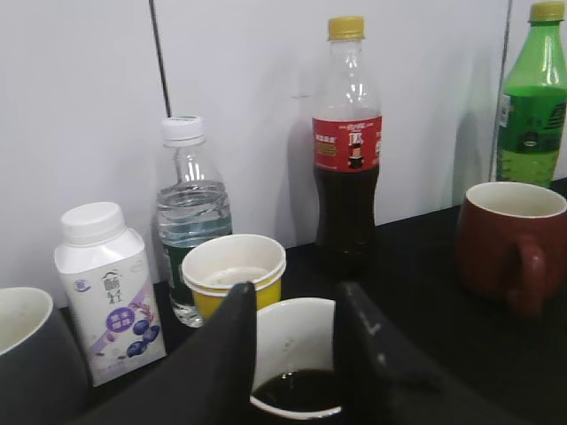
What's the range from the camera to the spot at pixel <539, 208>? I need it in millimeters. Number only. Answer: 388
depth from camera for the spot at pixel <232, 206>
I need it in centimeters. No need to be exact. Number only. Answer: 45
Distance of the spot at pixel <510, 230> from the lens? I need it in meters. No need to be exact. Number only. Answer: 0.34
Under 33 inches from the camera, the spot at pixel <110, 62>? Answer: yes
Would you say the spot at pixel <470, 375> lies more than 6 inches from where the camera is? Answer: yes
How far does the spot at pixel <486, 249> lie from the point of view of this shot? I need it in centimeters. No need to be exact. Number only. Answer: 36
